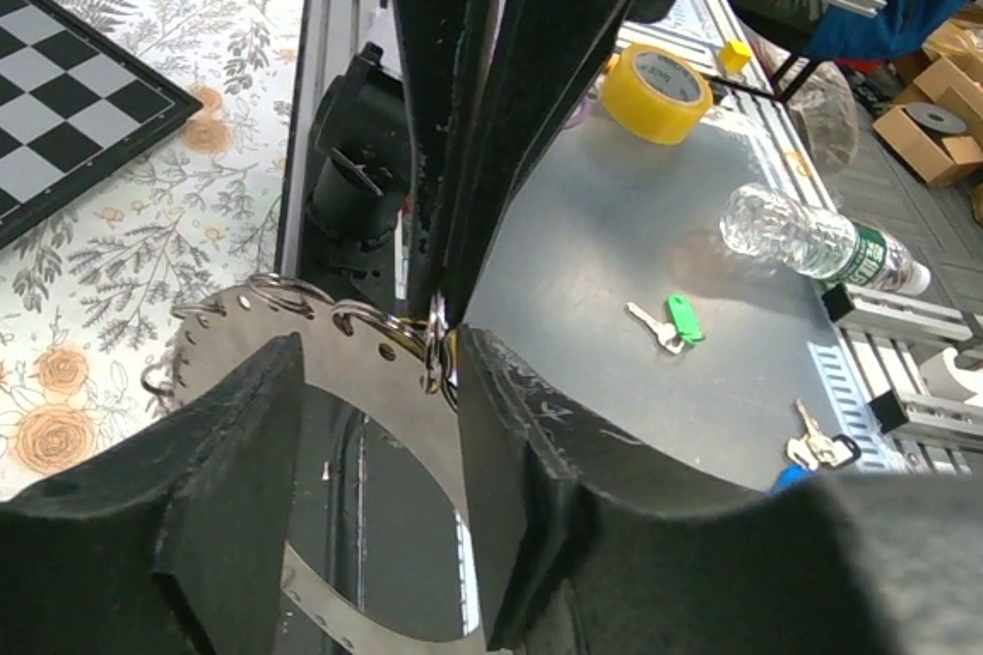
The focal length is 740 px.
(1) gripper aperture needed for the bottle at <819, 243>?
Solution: 6.1 cm
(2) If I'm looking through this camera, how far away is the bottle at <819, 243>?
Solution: 66.2 cm
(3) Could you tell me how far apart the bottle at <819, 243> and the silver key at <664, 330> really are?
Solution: 19.6 cm
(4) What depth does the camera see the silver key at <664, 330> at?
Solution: 59.1 cm
